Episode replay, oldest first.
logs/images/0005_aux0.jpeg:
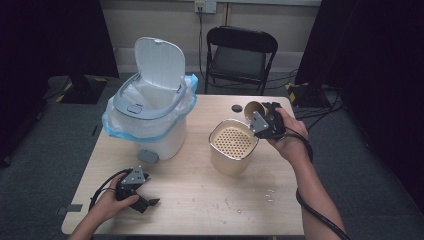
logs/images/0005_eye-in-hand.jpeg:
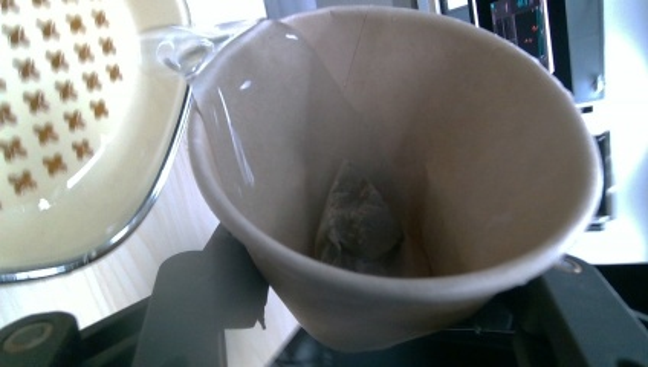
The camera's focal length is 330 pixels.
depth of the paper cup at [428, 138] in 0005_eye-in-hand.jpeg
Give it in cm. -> 10.6 cm
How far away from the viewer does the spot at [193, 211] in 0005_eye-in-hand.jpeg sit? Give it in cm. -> 29.2 cm
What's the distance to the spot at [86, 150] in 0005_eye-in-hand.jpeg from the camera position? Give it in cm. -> 12.8 cm
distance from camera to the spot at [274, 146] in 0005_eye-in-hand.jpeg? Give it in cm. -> 9.7 cm
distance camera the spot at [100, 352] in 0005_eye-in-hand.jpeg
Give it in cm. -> 6.2 cm
